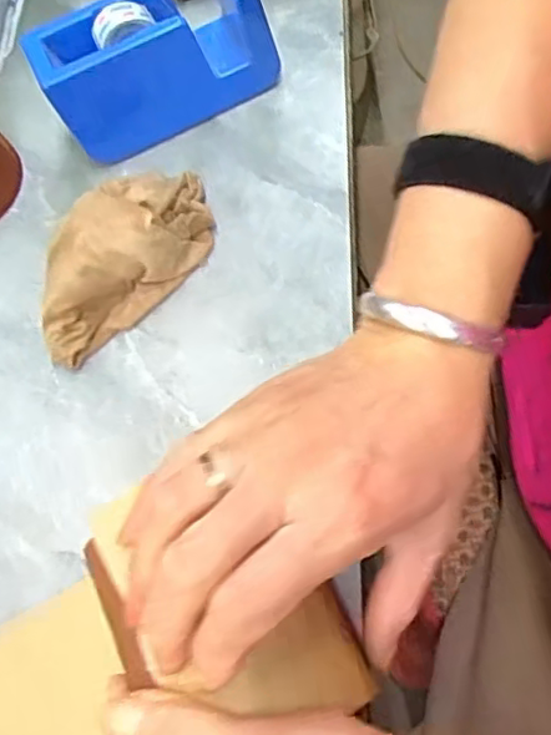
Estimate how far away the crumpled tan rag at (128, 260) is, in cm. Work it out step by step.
Edges: (41, 318), (201, 181)
Actual size ≈ 11.4 cm
Size in pixels = √((201 - 41)² + (318 - 181)²) = 211 px
Focal length ≈ 730 px
Distance = focal length · actual size / size in pixels = 730 · 11.4 / 211 = 39.4 cm
